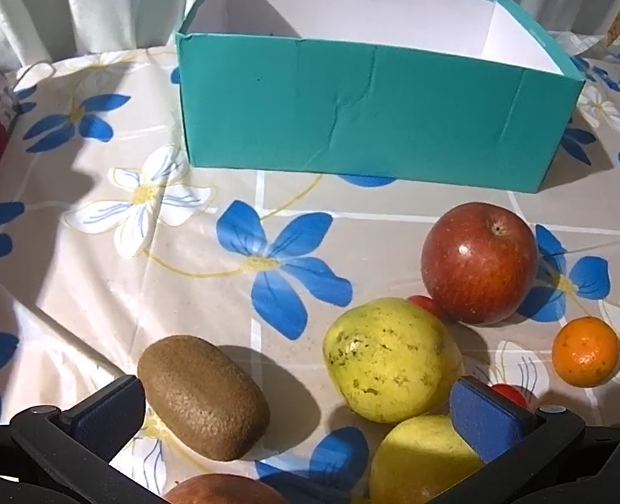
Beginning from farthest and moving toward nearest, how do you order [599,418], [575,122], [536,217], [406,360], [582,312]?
[575,122]
[536,217]
[582,312]
[599,418]
[406,360]

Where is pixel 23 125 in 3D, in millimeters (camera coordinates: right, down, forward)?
(-274, -124, 388)

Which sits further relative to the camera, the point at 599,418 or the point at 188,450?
the point at 599,418

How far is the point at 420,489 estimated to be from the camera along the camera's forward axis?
16.5 cm

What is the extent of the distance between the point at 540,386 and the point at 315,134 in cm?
22.2

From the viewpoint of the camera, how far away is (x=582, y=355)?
0.760ft

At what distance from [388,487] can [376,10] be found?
1.442ft

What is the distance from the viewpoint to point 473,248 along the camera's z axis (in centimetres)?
24.8

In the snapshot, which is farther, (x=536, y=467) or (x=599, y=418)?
(x=599, y=418)

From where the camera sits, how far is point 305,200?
1.104 feet

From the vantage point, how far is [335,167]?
0.351 meters

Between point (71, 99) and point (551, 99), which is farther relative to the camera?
point (71, 99)

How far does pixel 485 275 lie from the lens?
0.804 feet

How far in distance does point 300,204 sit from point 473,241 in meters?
0.130

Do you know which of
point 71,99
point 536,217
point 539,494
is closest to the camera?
point 539,494

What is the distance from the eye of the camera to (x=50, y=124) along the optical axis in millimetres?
386

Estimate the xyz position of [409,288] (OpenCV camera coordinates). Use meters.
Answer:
(0.062, 0.023, 0.292)

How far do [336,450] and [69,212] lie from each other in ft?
0.798

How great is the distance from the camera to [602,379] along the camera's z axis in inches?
9.02

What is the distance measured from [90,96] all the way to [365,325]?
1.215 ft

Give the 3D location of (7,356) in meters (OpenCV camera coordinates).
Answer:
(-0.177, 0.061, 0.235)

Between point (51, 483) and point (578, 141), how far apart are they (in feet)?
1.689

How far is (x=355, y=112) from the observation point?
1.030 ft
